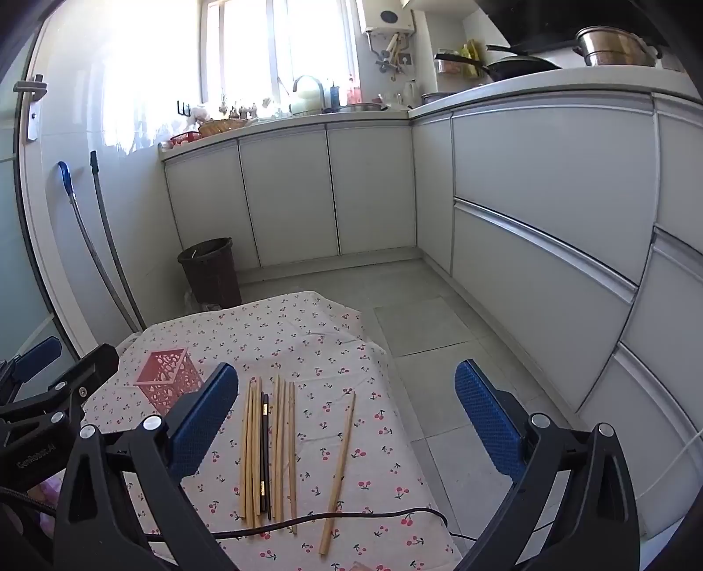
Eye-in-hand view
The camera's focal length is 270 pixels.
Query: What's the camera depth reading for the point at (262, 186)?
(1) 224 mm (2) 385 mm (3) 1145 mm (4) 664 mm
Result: 3
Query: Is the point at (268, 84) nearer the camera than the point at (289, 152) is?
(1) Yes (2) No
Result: 2
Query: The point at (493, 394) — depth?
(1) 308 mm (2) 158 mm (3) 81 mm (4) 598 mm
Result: 3
